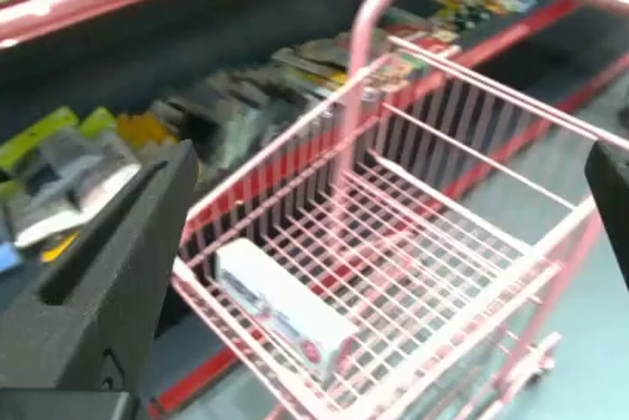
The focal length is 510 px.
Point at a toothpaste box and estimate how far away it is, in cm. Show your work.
Position in the image: (309, 328)
Endpoints: (262, 326), (301, 284)
Size in the image = √((301 − 262)² + (326 − 284)²) = 57 px
True size ≈ 7.1 cm
Distance = focal length × true size ÷ size in the image = 510 × 7.1 ÷ 57 = 63.5 cm
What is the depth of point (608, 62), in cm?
175.6
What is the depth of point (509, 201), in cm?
151.0
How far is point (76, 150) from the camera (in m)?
0.893
